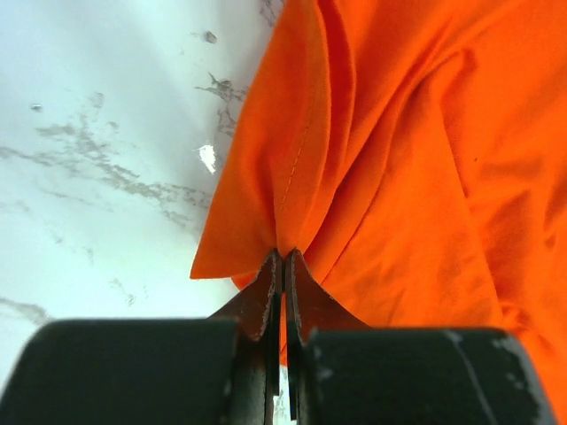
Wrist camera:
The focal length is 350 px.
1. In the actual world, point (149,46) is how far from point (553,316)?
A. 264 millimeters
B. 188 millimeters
A
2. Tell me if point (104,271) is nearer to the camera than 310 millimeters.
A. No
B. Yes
B
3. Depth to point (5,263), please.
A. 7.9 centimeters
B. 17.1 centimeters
B
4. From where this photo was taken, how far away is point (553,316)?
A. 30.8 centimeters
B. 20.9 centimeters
B
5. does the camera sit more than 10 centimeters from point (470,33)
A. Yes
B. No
A
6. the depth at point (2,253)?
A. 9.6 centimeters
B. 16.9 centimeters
B
